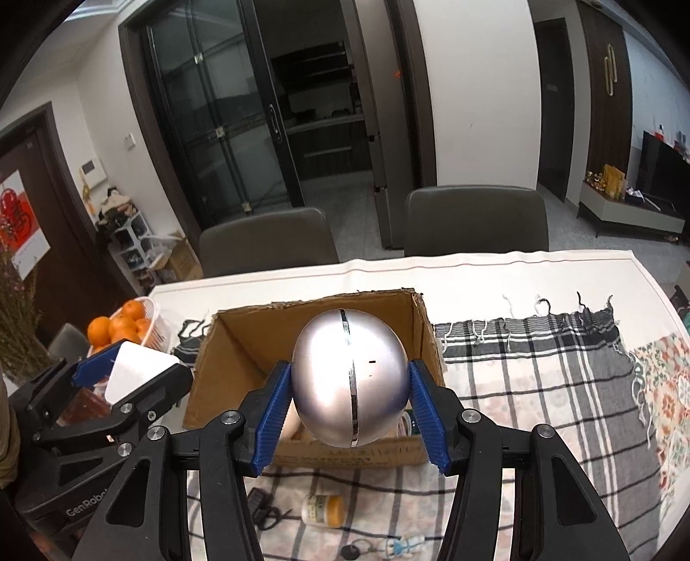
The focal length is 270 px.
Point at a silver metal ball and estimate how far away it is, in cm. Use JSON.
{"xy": [350, 376], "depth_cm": 9.9}
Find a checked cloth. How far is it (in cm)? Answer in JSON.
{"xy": [561, 370], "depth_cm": 29.3}
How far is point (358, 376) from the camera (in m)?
0.099
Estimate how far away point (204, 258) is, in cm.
62.4
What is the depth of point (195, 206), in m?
1.477
